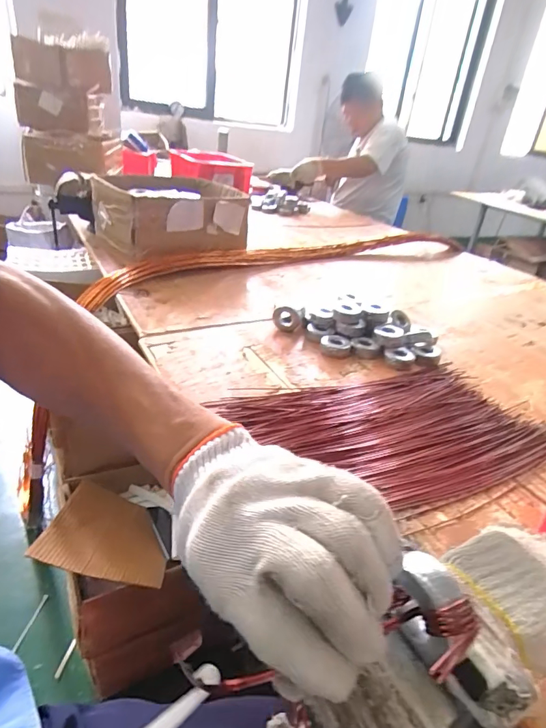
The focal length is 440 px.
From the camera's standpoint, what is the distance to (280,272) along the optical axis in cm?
113.3

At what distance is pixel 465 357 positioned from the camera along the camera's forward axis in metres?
0.802

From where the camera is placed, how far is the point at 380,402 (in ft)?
2.053

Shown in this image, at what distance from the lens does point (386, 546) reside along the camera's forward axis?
0.211m

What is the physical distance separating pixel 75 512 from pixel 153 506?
0.185 meters

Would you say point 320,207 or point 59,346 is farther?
point 320,207

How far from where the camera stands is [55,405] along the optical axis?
314 mm

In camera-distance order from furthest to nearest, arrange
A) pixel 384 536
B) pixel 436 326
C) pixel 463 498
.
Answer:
pixel 436 326, pixel 463 498, pixel 384 536

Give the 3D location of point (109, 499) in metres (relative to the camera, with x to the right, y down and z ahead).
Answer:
(-0.375, 0.311, 1.010)

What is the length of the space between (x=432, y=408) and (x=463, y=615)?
0.446 meters

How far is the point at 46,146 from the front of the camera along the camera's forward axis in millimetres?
1695

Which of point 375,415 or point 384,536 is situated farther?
point 375,415

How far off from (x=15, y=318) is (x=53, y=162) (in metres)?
1.798

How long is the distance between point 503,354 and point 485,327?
0.411ft

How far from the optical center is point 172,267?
1.033m

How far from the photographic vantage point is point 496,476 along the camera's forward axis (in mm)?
536

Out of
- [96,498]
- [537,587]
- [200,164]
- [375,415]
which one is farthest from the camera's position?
[200,164]

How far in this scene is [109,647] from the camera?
2.733ft

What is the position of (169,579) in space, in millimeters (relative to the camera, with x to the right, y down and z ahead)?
(-197, 411, 840)

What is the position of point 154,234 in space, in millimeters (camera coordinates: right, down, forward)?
(-267, -294, 994)

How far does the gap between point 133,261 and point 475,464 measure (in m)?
0.845

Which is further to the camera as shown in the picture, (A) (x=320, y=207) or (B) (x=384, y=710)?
(A) (x=320, y=207)

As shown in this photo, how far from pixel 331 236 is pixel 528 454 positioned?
114.8 centimetres
